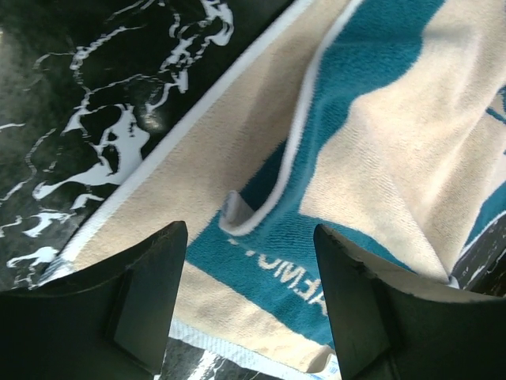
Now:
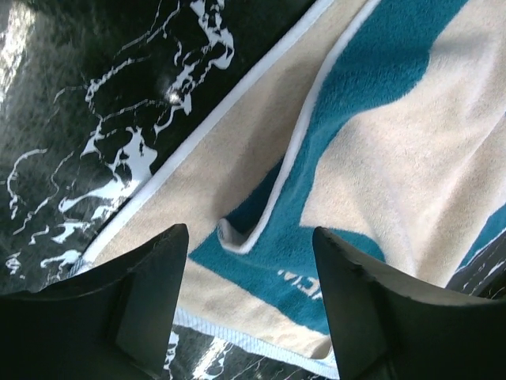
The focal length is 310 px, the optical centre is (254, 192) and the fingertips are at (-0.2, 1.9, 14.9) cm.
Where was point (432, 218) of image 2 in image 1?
[424, 214]
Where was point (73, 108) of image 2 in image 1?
[58, 77]
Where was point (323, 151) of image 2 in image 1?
[325, 137]
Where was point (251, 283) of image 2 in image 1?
[247, 286]
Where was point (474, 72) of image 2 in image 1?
[462, 61]
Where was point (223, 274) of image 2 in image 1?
[217, 275]
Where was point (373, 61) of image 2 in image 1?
[370, 41]
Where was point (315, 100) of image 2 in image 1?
[317, 72]
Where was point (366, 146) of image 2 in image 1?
[366, 132]
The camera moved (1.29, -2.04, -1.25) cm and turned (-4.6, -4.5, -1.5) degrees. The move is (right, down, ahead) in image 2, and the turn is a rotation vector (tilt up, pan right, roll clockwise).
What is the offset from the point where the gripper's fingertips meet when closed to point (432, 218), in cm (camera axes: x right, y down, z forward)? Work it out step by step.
Match in image 1: (424, 214)
Lens distortion: small
With the camera's turn undone = (424, 214) rotated by (4.6, 4.5, 1.5) degrees = (456, 194)
Disparity in x = 456 - 432 = 24 px
Pixels from centre = 456 - 254 = 202 px
Depth = (focal length * move right - pixels from centre * move ahead) / disparity = (310 * 1.29 - 202 * (-1.25)) / 24 = (399.9 - (-252.5)) / 24 = 652.4 / 24 = 27.2 cm
Right of the camera: about 15.9 cm
Down from the camera: about 2.3 cm
From the fingertips = (right, down, depth) - fingertips = (15.9, 2.3, 27.2) - (-0.2, 1.9, 14.9) = (16.1, 0.4, 12.3) cm
Between the fingers? no
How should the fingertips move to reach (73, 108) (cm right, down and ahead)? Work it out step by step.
Match in image 1: (58, 77)
Lens distortion: small
With the camera's turn undone = (58, 77) rotated by (4.6, 4.5, 1.5) degrees = (88, 49)
Disparity in y = 49 - 108 = -59 px
Pixels from centre = 49 - 192 = -143 px
Depth = (focal length * move down - pixels from centre * move ahead) / disparity = (310 * (-2.04) - (-143) * (-1.25)) / (-59) = (-632.4 - 178.75) / (-59) = -811.15 / (-59) = 13.7 cm
Right of the camera = (x - centre x) * depth / focal length = (73 - 254) * 13.7 / 310 = -8.0 cm
Down from the camera = (y - centre y) * depth / focal length = (108 - 192) * 13.7 / 310 = -3.7 cm
From the fingertips = (right, down, depth) - fingertips = (-8.0, -3.7, 13.7) - (-0.2, 1.9, 14.9) = (-7.8, -5.6, -1.2) cm
Between the fingers? no
